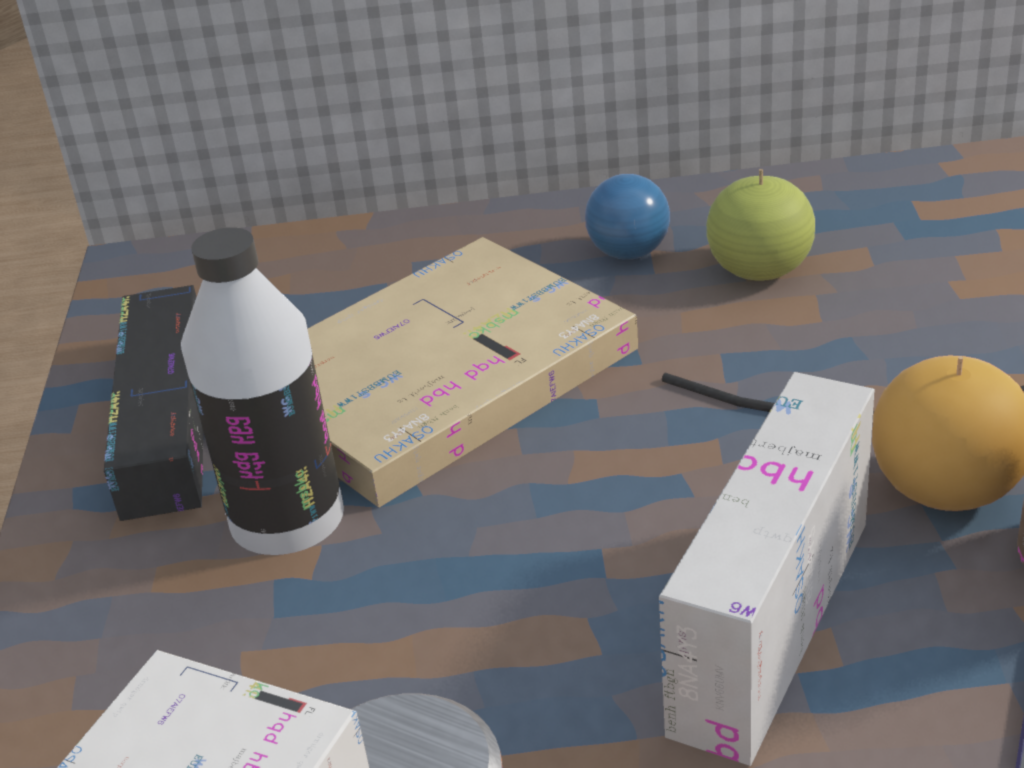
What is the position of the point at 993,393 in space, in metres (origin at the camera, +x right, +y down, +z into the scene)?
(0.238, 0.005, 0.733)

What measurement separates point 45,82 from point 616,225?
0.42 meters

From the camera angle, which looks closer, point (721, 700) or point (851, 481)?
point (721, 700)

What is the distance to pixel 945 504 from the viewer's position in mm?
748

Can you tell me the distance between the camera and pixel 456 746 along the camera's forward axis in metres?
0.53

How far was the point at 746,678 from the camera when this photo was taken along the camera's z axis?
2.032 feet

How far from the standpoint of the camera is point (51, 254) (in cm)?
273.9

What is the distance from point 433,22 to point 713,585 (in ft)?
1.86

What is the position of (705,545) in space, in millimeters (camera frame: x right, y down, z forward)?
(83, 69, 638)

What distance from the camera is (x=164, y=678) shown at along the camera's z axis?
1.462 ft

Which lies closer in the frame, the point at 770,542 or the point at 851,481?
the point at 770,542

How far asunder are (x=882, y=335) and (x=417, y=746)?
1.570 feet

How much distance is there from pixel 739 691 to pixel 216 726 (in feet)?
0.89

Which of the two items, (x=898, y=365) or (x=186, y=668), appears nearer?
(x=186, y=668)

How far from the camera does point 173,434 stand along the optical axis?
82.3cm

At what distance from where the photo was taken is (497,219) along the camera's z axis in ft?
3.48

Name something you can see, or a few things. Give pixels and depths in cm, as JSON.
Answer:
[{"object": "box", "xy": [765, 567], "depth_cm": 62.3}]

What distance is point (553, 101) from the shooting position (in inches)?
42.97
